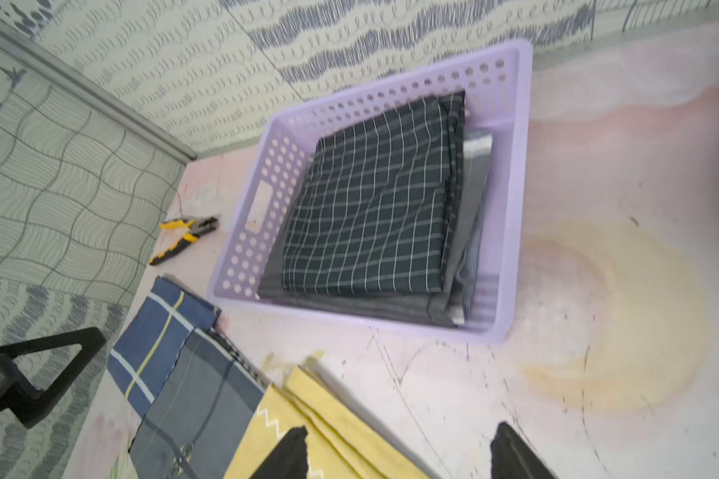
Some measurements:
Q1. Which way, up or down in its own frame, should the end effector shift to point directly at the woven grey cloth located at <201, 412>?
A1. Down

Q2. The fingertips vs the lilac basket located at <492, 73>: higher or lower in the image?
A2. Lower

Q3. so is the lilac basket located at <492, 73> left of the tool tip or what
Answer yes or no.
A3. No

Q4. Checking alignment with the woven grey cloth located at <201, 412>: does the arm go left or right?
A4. Left

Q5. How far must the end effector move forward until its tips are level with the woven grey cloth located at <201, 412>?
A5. 22.4 centimetres

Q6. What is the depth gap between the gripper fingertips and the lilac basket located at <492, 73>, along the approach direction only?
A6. 28.8 centimetres

